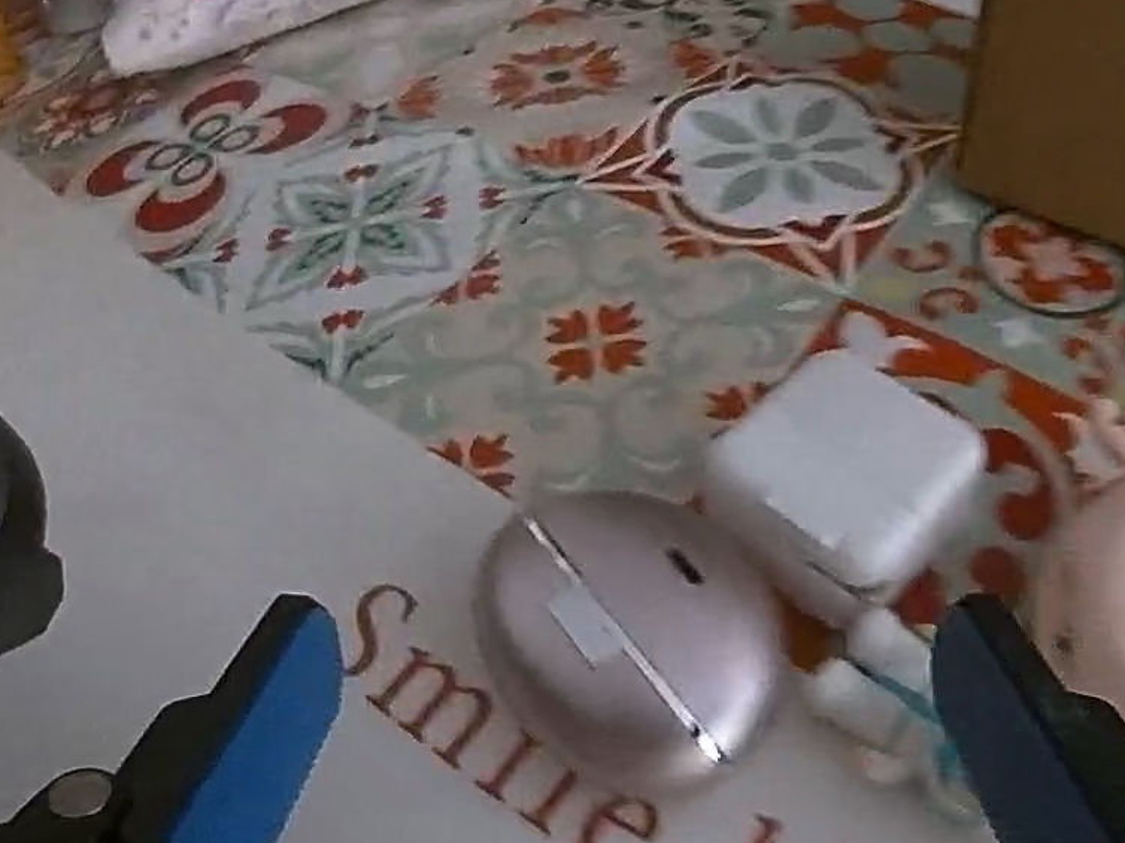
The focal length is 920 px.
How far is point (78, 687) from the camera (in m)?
0.173
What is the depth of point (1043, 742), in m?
0.079
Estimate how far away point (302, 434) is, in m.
0.220
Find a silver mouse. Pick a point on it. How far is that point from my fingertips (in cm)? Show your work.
Where the fingertips would meet: pixel (643, 615), depth ≈ 12.9 cm
Silver mouse: pixel (634, 637), depth ≈ 15.0 cm
Ahead = object depth − fingertip depth = 15.0 − 12.9 = 2.1 cm
Right of the fingertips ≈ -0.1 cm
Down from the fingertips ≈ 1.0 cm
Total distance = √(ahead² + right² + down²) = √(2.1² + (-0.1)² + 1.0²) = 2.3 cm
